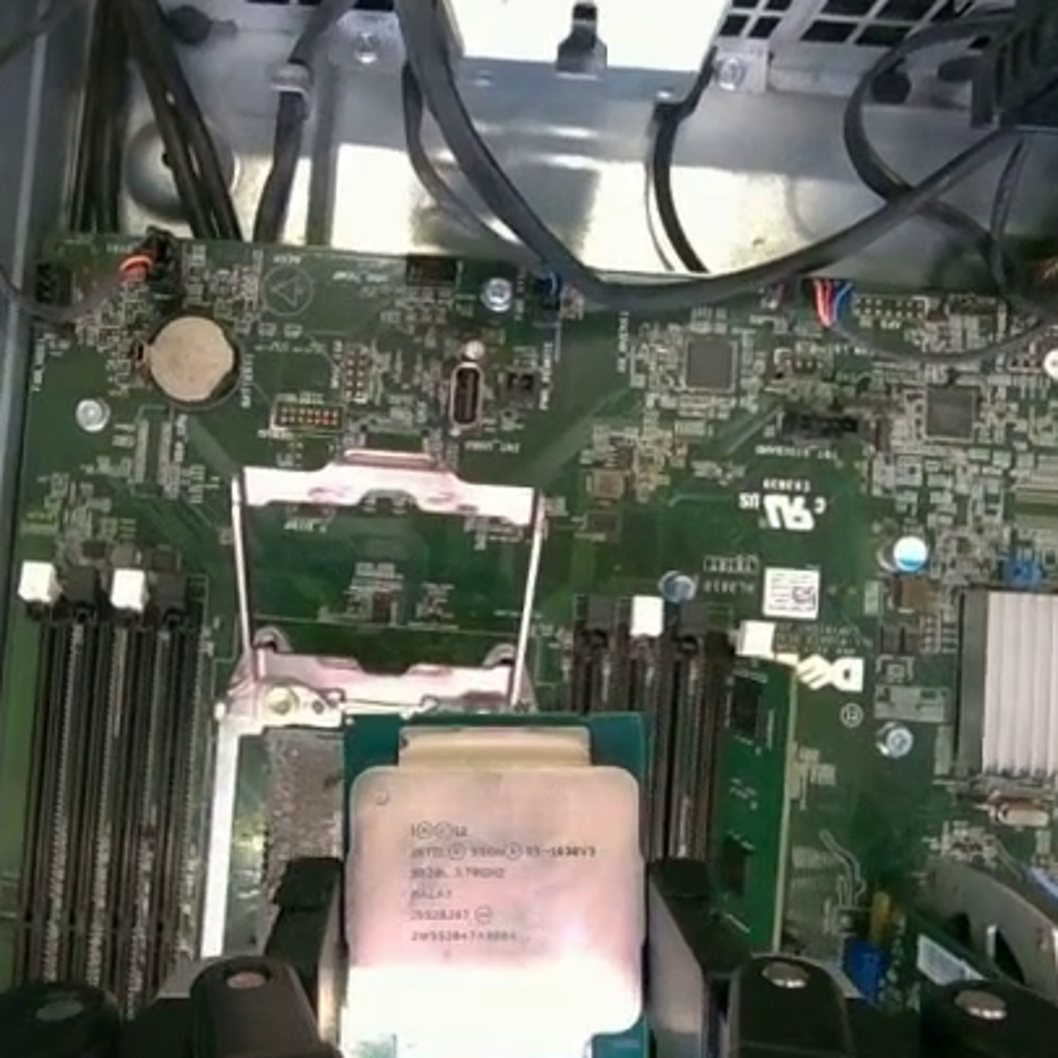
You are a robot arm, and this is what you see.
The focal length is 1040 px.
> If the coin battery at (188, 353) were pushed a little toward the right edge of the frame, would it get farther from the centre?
no
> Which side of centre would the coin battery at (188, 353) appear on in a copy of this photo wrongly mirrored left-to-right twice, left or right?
left
